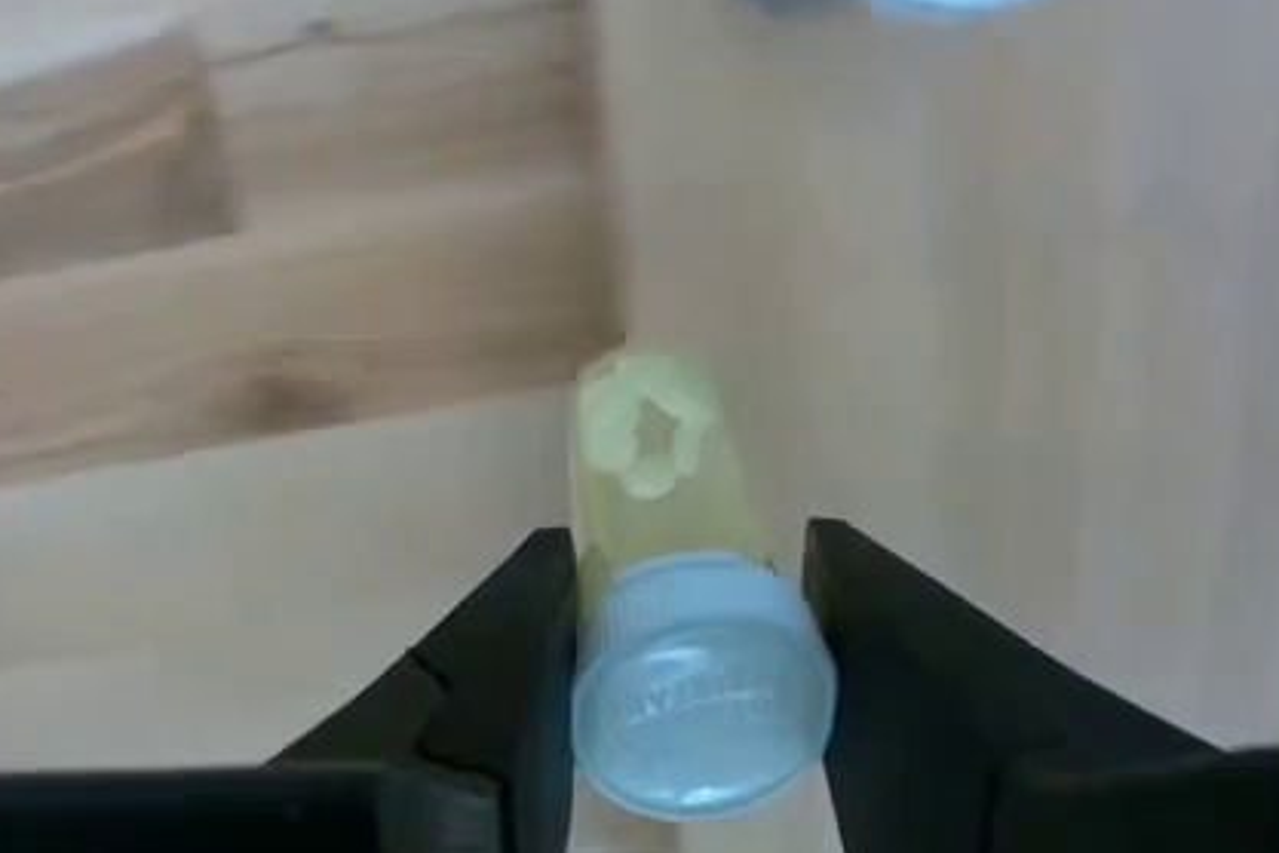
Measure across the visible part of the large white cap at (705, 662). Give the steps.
Physical size ~ 2.3 cm
Edges: (705, 553), (705, 817)
Apparent size = 817 - 553 = 264 px
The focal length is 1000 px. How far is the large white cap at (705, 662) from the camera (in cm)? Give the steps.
Depth = focal length * physical size / apparent size = 1000 * 2.3 / 264 = 8.7 cm
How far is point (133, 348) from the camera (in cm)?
20.6
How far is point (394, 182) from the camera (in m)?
0.198
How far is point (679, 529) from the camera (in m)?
0.096
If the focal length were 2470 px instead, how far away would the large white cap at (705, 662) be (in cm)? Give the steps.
Depth = focal length * physical size / apparent size = 2470 * 2.3 / 264 = 21.5 cm
